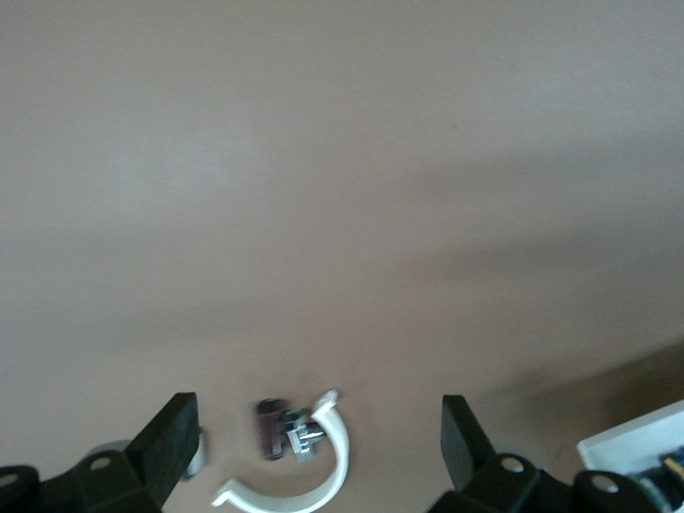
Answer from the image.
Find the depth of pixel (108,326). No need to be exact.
Around 46 cm.
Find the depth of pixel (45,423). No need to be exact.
Around 49 cm.
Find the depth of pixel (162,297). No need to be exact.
Around 45 cm.
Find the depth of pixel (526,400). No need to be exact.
Around 46 cm.
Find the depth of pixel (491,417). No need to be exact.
Around 47 cm.
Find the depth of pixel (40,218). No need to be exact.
Around 43 cm.
